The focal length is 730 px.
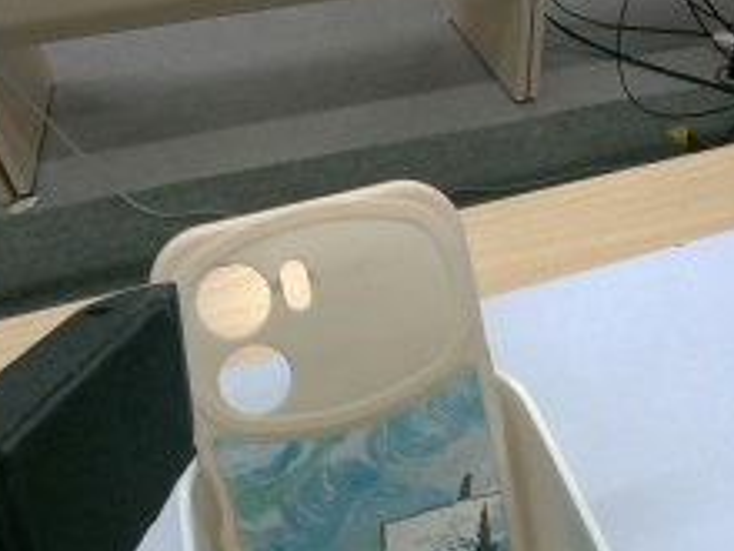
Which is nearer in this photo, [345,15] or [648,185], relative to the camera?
[648,185]

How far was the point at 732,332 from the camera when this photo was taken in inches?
13.26

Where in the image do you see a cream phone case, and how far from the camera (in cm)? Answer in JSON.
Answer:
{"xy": [355, 415], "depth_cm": 19.5}

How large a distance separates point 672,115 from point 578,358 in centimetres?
157.3

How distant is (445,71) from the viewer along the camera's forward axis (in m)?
1.962

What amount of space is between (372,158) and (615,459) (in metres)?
1.433

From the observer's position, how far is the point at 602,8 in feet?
7.053

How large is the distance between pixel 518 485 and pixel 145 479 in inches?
6.16

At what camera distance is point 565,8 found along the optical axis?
2165 mm

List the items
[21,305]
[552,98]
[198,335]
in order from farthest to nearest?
[552,98], [21,305], [198,335]

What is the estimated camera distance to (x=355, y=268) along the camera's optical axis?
187 millimetres

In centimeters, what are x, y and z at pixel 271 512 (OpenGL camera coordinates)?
(-2.5, -6.3, -19.6)

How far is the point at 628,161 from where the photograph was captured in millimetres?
1573

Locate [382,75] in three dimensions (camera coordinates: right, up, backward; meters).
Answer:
(0.046, 0.547, -1.974)

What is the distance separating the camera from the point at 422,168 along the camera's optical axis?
64.26 inches

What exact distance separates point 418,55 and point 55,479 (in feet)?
6.832

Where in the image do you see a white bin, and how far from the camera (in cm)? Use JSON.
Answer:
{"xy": [572, 549], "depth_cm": 18.7}

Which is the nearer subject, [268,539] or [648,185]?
[268,539]

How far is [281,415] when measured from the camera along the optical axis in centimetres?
19.1
